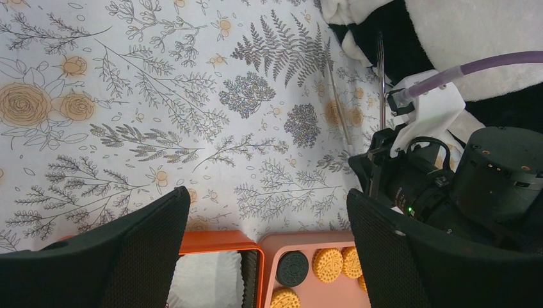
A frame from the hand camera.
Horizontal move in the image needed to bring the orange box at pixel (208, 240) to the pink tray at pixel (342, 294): right.
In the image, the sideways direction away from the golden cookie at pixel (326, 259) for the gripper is left.
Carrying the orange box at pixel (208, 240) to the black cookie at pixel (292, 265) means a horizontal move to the right in the frame.
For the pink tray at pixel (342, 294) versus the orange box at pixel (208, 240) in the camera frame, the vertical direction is down.
